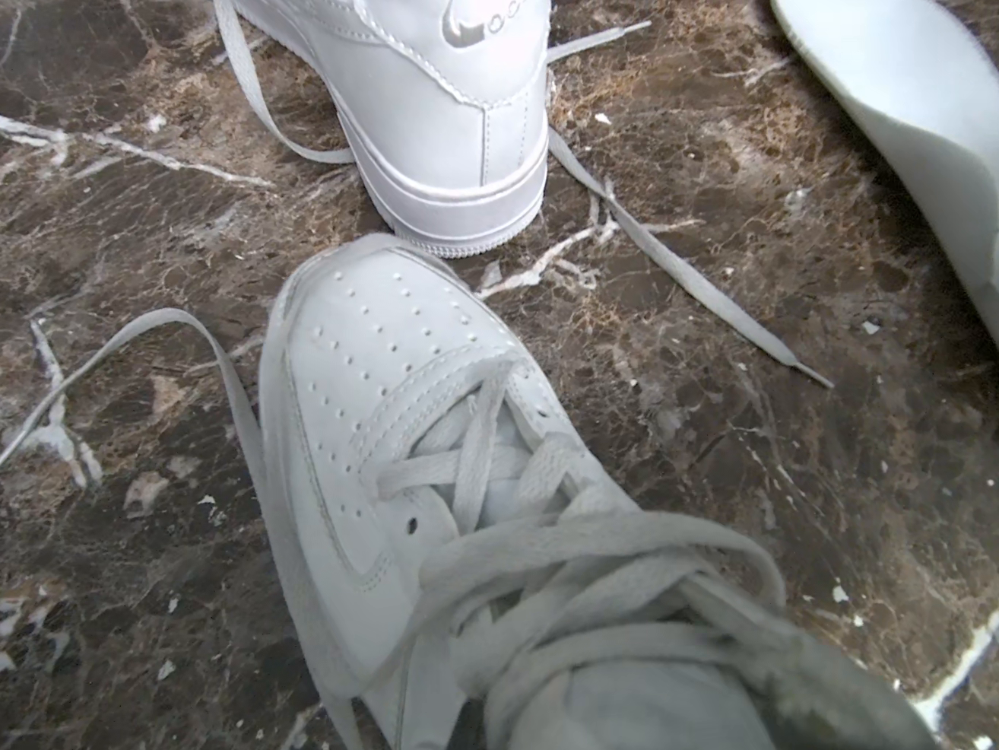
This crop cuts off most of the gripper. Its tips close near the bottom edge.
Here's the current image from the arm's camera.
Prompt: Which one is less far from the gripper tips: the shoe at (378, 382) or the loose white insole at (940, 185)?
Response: My pick is the shoe.

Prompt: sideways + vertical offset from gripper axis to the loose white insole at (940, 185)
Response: Move the gripper 7.4 inches right and 3.0 inches up.

